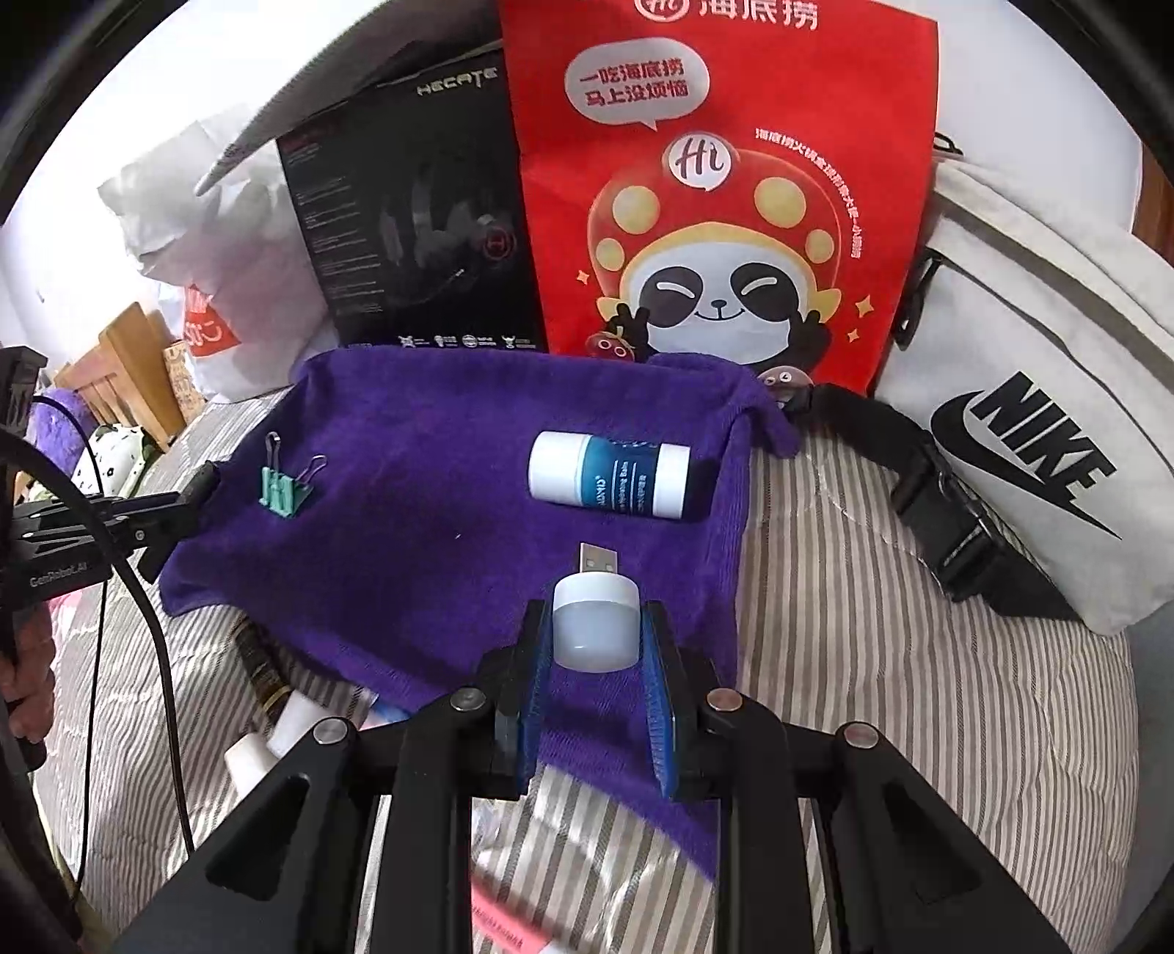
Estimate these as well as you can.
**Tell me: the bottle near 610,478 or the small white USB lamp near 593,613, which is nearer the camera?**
the small white USB lamp

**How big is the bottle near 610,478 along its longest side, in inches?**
3.0 in

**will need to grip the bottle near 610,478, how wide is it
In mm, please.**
33 mm

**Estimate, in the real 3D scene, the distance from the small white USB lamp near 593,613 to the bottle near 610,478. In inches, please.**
4.0 in

